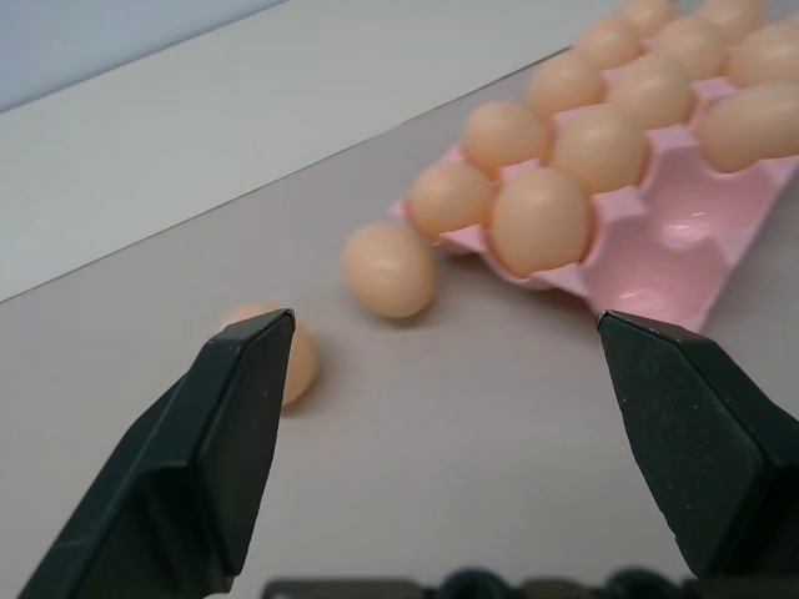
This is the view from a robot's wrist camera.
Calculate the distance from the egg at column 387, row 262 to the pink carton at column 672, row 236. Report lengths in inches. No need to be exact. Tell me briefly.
Estimated: 4 inches.
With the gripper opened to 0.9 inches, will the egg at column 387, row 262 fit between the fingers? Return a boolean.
False
